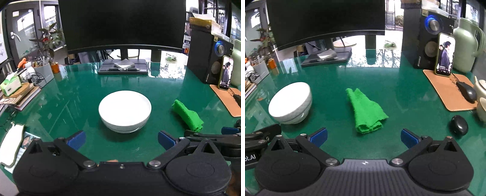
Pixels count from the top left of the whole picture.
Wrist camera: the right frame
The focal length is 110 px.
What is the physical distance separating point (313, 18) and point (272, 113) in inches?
15.25

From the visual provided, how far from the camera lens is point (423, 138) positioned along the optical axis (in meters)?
0.08

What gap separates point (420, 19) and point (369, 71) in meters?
0.26

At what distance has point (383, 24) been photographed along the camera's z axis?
0.34 metres

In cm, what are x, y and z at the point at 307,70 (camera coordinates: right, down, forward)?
(-23.7, -13.0, 40.7)

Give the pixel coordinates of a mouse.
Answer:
(466, 92)

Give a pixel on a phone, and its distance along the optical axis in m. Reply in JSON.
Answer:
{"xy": [444, 55], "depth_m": 0.298}

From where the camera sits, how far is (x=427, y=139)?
0.266ft

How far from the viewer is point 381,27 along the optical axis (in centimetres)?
34.9

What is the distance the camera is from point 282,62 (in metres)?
0.54

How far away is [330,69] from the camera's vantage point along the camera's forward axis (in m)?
0.39

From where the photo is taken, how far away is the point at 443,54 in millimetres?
298

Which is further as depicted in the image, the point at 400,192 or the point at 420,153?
the point at 420,153

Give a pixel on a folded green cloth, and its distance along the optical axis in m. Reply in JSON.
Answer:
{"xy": [366, 110], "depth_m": 0.207}

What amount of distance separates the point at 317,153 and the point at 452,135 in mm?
255

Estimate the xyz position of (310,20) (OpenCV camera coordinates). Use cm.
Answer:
(-21.9, -33.2, 32.2)

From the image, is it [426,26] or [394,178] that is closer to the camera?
[394,178]

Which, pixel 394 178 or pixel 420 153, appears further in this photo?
pixel 420 153

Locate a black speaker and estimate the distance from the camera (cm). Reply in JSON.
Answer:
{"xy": [426, 39], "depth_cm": 30.0}

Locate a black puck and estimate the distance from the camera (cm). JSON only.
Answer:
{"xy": [459, 124], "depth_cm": 17.0}

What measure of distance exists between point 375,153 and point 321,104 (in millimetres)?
171

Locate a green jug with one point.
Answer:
(465, 45)

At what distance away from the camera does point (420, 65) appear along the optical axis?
1.210ft
